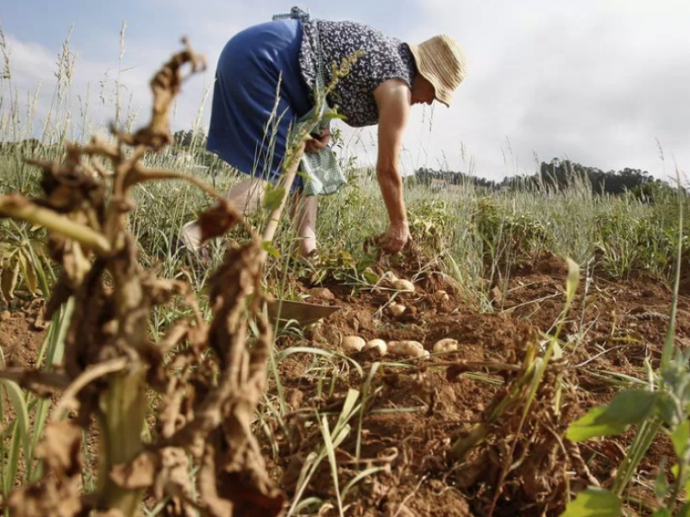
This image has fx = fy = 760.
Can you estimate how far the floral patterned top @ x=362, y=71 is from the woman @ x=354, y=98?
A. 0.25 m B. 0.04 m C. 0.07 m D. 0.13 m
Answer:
D
